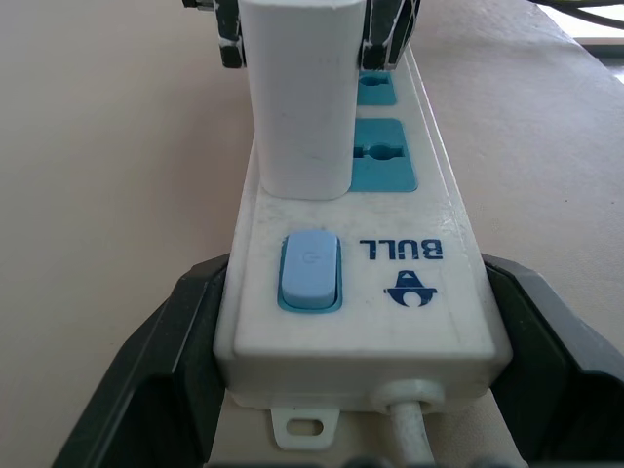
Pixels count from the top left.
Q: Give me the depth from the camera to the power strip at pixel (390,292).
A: Roughly 8 cm.
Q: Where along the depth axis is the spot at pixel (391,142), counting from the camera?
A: Close to 11 cm.
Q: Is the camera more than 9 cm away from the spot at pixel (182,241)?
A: Yes
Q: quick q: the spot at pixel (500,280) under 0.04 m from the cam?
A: No
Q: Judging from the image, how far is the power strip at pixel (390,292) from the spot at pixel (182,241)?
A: It comes to 8 cm.
